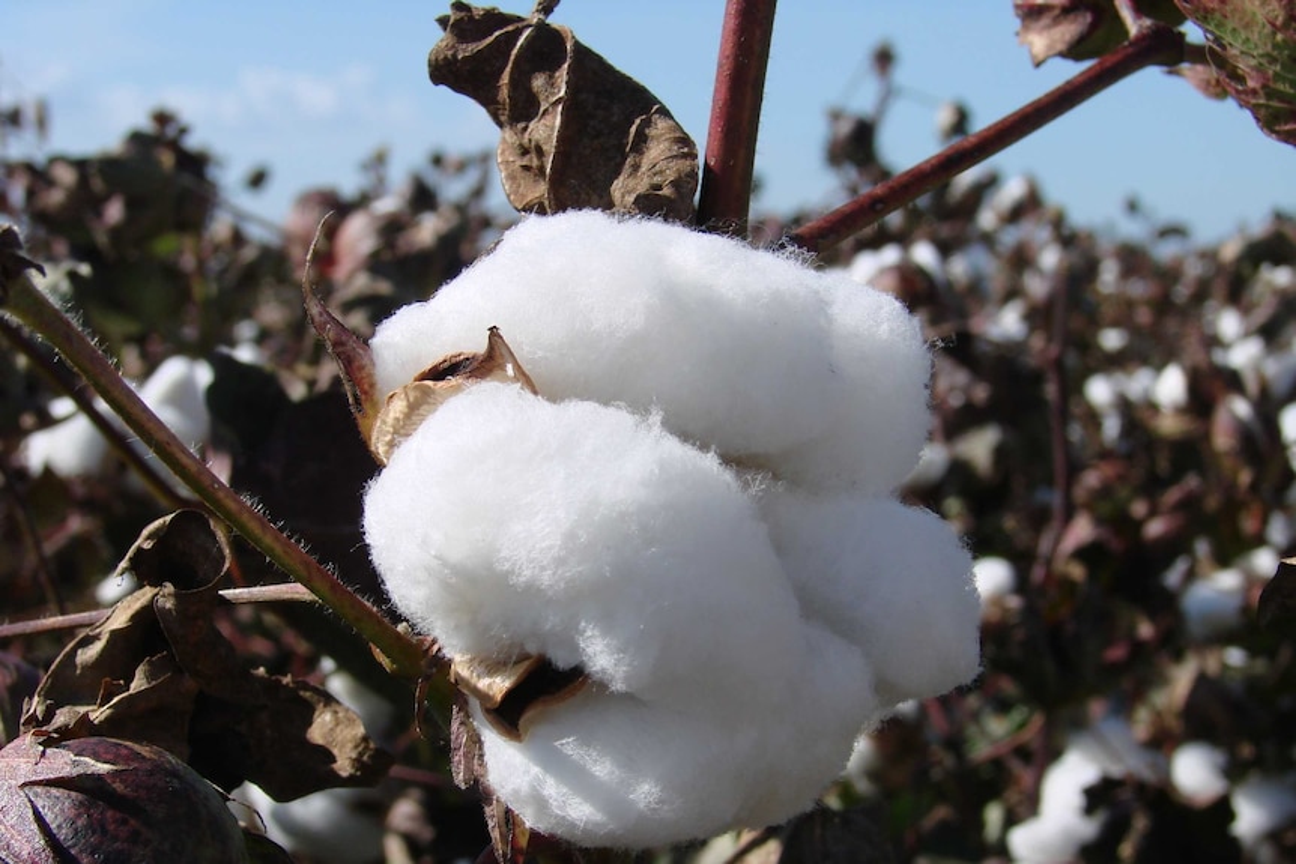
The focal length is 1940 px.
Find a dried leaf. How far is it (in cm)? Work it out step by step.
Pixel: (200, 700)
Endpoints: (65, 649), (384, 770)
Size in pixels = sqrt((384 - 65)^2 + (770 - 649)^2) = 341 px
Actual size: about 4.8 cm
Distance = focal length * actual size / size in pixels = 1940 * 4.8 / 341 = 27.3 cm
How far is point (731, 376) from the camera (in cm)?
24.8
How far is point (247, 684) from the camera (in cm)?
27.9
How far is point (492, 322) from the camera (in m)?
0.249
